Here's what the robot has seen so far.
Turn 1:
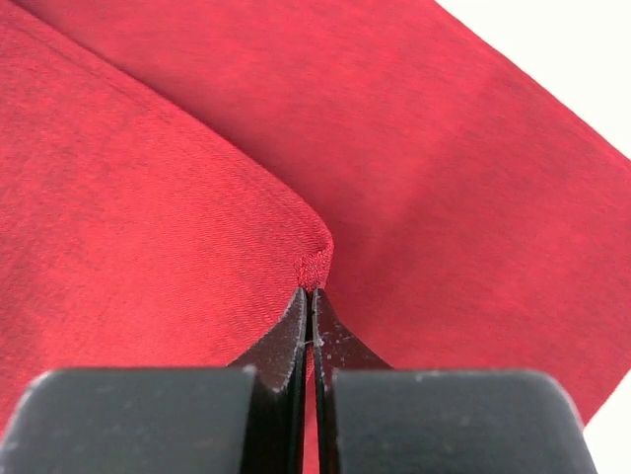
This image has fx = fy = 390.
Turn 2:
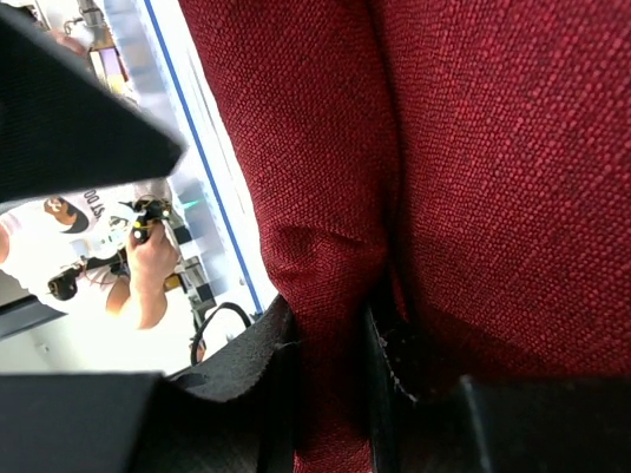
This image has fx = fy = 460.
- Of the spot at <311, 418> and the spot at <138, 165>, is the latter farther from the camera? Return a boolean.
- True
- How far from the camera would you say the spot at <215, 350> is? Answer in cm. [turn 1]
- Roughly 21.2 cm
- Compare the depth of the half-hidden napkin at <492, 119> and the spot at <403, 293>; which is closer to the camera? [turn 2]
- The half-hidden napkin at <492, 119>
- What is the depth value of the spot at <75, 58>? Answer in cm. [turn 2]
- Roughly 14.5 cm
